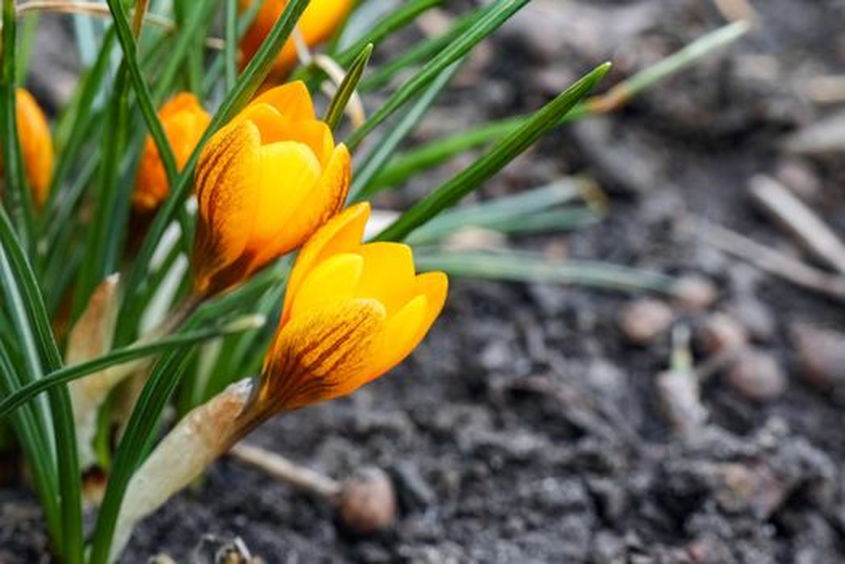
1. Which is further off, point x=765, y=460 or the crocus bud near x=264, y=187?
Point x=765, y=460
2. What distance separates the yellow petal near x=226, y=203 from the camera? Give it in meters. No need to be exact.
About 0.25m
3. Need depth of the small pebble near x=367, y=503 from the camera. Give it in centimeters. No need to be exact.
About 33cm
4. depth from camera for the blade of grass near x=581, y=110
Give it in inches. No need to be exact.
About 13in
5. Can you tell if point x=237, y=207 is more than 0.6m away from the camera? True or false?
False
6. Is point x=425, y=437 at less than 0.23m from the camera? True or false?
False
